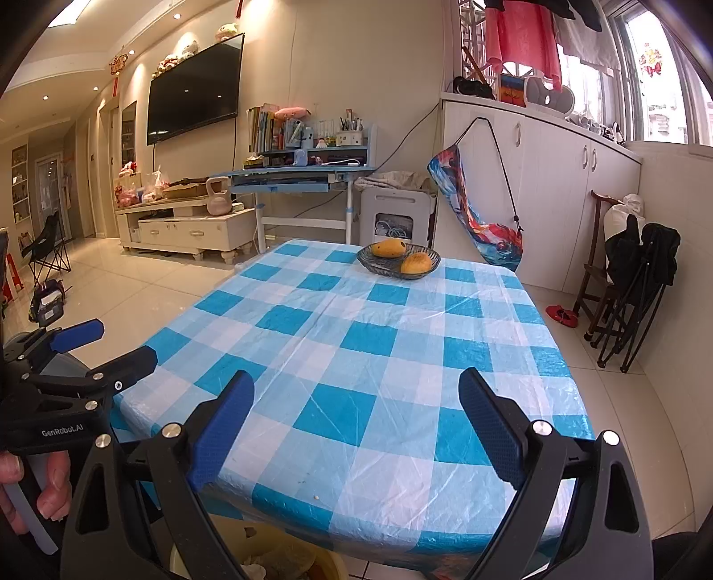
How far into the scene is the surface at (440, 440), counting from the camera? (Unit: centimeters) 18.8 centimeters
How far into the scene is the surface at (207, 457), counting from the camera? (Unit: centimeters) 6.4 centimeters
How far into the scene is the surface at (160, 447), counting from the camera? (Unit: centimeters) 5.6 centimeters
